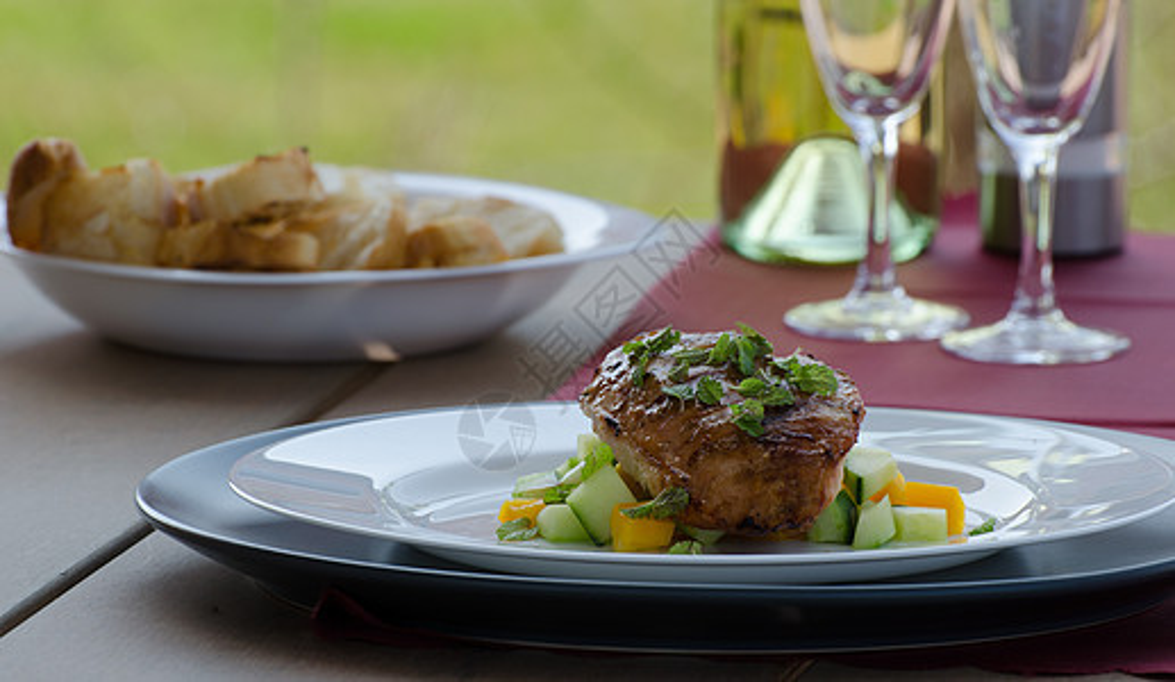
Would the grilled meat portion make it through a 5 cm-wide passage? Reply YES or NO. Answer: NO
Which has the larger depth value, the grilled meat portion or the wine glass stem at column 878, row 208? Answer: the wine glass stem
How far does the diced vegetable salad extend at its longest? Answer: about 12.4 cm
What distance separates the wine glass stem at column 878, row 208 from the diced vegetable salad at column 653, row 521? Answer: about 50.1 cm
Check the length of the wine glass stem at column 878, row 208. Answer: about 7.2 cm
